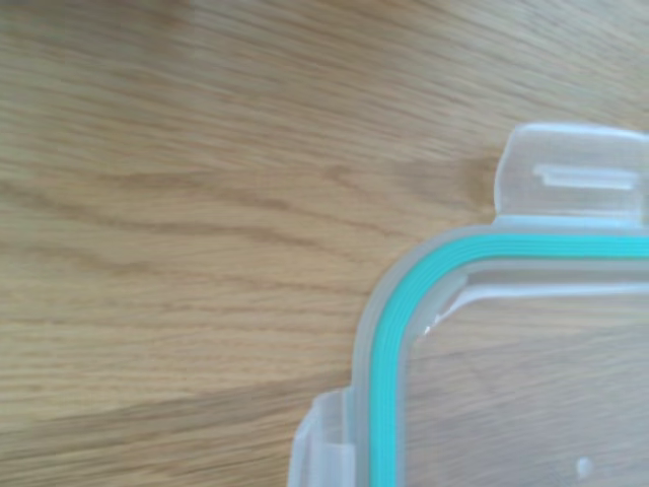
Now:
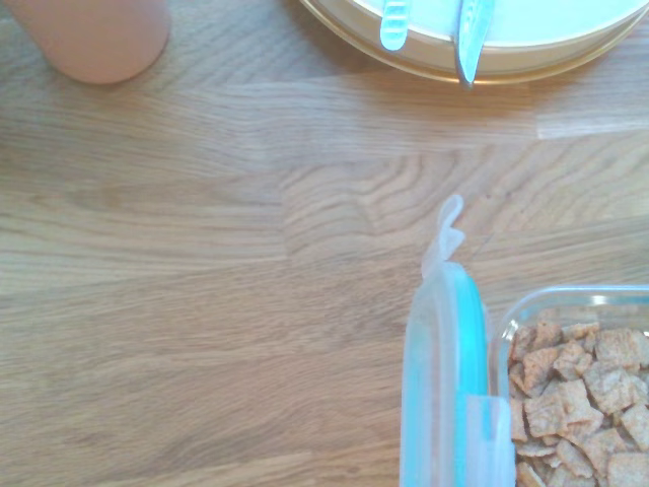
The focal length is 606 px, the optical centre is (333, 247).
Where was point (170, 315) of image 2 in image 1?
[571, 410]
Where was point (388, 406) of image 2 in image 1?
out of view
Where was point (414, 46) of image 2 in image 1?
out of view
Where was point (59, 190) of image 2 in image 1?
[380, 157]
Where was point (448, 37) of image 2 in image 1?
out of view
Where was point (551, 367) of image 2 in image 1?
out of view
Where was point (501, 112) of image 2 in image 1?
out of view
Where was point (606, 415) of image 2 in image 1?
out of view
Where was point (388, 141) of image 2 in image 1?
out of view
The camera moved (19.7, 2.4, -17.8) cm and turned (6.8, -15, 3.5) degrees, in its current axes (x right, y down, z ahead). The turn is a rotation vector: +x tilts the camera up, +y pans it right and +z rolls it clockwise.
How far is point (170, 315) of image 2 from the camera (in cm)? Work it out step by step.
Same point in image 1: (571, 410)
Lens distortion: small
Without the rotation = (571, 410) rotated by (-6.8, 15, -3.5) degrees = (812, 501)
Shift in x = 812 - 170 = 642 px
Pixels from centre = 812 - 333 = 479 px
Depth = (focal length · move right - pixels from centre · move ahead) / shift = (606 · 19.7 - 479 · (-17.8)) / 642 = (11938.2 - (-8526.2)) / 642 = 20464.4 / 642 = 31.9 cm
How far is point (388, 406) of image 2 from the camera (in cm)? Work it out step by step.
Same point in image 1: out of view, so can't triangulate
Depth by eye ≈ 32.1 cm
